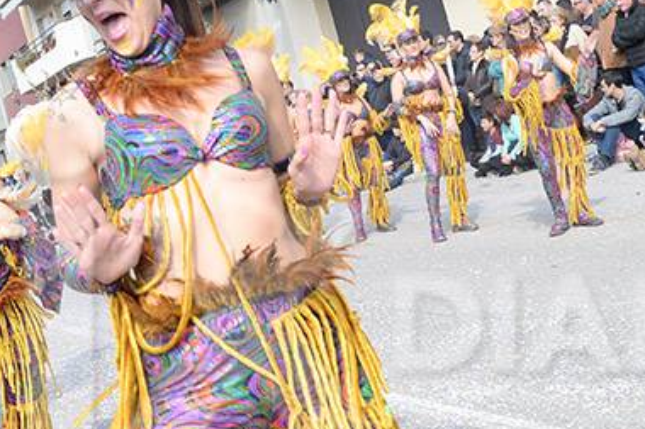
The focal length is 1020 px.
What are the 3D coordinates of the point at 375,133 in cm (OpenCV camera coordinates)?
(56, -88, 1097)

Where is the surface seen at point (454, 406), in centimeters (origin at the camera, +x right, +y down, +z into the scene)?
(59, 87, 479)

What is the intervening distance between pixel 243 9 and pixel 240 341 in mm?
22596

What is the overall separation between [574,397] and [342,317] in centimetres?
247

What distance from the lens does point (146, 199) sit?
7.34 ft

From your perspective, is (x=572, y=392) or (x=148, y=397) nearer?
(x=148, y=397)

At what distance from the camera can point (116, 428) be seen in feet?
7.63

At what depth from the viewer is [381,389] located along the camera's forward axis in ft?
7.77

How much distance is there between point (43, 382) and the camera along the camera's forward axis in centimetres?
455

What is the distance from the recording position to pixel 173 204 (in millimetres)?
2229

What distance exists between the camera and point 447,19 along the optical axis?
1775 cm

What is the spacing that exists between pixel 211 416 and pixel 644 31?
1050 centimetres

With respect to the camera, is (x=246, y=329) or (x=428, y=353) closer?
(x=246, y=329)

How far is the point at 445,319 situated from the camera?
639 centimetres

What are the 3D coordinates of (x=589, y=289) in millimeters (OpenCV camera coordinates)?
(1585, 440, 6297)

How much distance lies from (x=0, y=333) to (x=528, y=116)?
4.99 metres

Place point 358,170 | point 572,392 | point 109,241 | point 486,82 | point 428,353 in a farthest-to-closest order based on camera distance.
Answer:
1. point 486,82
2. point 358,170
3. point 428,353
4. point 572,392
5. point 109,241

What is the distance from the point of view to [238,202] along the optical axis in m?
2.27

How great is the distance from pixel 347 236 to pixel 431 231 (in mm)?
1785

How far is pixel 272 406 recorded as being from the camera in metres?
2.23

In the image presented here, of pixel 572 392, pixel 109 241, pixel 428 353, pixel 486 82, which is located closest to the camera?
pixel 109 241

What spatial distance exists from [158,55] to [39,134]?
1.24ft

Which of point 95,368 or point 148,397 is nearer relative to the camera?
point 148,397
